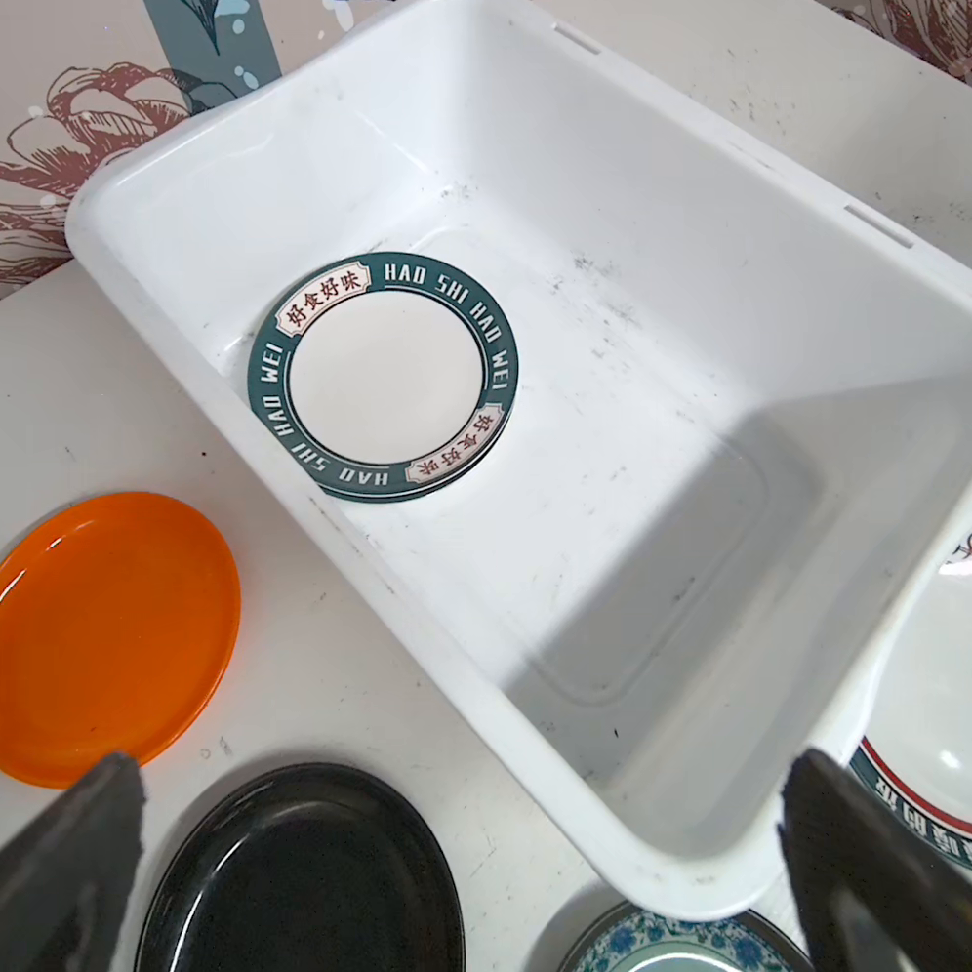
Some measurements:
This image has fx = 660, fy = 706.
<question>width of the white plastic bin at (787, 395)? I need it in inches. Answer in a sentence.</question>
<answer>The span of the white plastic bin at (787, 395) from edge to edge is 16.5in.</answer>
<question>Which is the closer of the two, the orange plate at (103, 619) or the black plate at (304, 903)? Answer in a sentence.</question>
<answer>Between the black plate at (304, 903) and the orange plate at (103, 619), the nearer to the camera turns out to be the black plate.</answer>
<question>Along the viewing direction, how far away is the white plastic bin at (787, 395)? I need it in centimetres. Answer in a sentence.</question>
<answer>Measured from the camera, the white plastic bin at (787, 395) is 43.4cm away.</answer>
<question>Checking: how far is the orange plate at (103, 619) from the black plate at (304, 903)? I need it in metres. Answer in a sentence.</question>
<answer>The distance of the orange plate at (103, 619) from the black plate at (304, 903) is about 0.182m.</answer>
